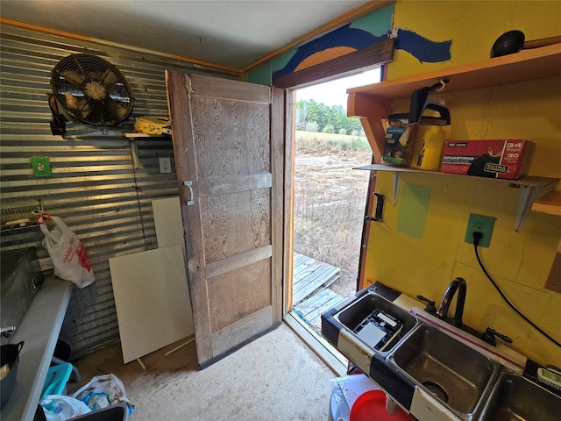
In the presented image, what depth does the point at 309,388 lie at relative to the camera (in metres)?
1.66

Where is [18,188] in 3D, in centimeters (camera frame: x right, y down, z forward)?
(-172, -15, 152)

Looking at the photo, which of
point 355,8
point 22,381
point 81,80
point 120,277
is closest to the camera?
point 22,381

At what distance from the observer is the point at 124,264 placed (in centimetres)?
190

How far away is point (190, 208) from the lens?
150 centimetres

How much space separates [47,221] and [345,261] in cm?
288

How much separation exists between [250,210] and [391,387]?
1308 millimetres

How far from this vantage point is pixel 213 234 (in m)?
1.65

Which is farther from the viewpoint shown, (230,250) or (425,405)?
(230,250)

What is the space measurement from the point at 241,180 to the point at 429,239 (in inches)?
47.6

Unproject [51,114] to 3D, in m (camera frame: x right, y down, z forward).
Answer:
(-1.51, -0.63, 1.53)

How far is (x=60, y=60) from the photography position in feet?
4.82

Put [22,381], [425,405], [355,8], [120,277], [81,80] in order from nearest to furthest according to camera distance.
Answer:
[425,405] < [22,381] < [355,8] < [81,80] < [120,277]

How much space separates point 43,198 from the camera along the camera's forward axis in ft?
5.25

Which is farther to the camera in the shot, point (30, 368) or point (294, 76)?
point (294, 76)

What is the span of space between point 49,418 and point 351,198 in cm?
262

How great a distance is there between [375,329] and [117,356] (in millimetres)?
2068

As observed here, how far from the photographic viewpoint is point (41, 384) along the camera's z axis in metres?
0.96

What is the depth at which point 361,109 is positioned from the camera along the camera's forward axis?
3.56 feet

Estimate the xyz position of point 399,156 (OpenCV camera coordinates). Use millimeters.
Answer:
(554, -252, 1081)

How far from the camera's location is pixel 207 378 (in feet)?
5.65

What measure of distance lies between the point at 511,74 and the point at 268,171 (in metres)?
1.37

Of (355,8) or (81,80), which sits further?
(81,80)
